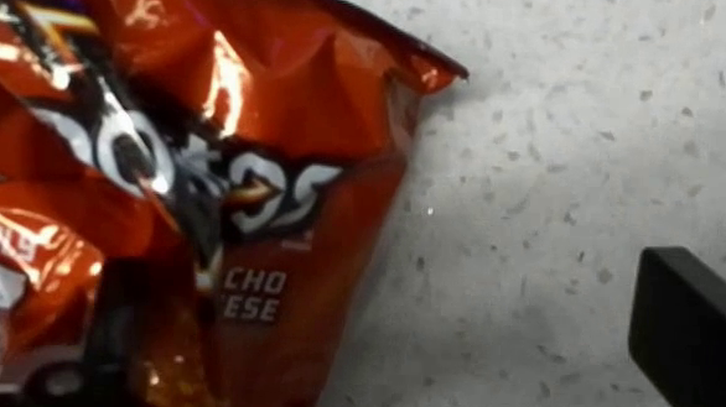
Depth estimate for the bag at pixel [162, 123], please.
15.8 cm
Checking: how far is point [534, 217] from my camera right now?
21.6 cm
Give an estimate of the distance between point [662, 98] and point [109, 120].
12.8 cm
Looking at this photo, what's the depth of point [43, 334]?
15.5 cm
